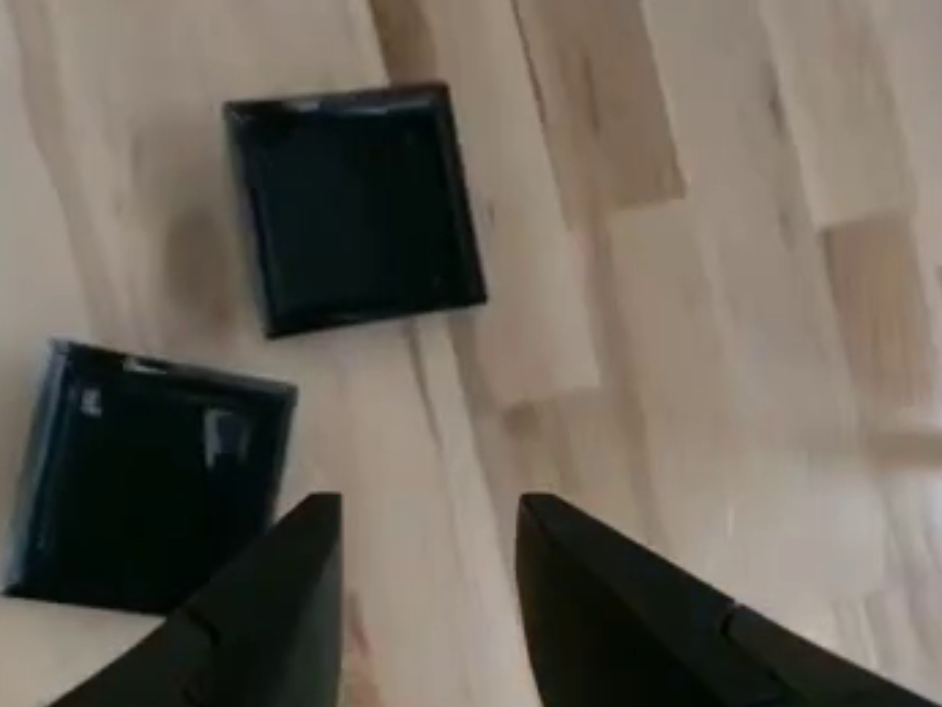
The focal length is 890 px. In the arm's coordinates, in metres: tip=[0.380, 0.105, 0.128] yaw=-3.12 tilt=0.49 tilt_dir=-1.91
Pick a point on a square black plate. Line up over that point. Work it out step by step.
Square black plate: at (345, 156)
Spot straight below the gripper: (299, 488)
Error right in the image ≈ 0.010 m
Error up in the image ≈ 0.092 m
Image right, in the arm's axes = (cos(yaw), sin(yaw)) = (cos(-3.12), sin(-3.12)) = (-1.000, -0.022)
Image up, in the arm's axes = (-sin(yaw), cos(yaw)) = (0.022, -1.000)
Move = error right × image right + error up × image up = 0.010 × (-1.000, -0.022) + 0.092 × (0.022, -1.000) = (-0.008, -0.092) m
New position = tip + move = (0.380, 0.105) + (-0.008, -0.092) = (0.372, 0.013) m
Distance to move = √((-0.008)² + (-0.092)²) = 0.092 m
Lined up before moving (within 0.02 m)? 0.092 ≥ 0.02, so no
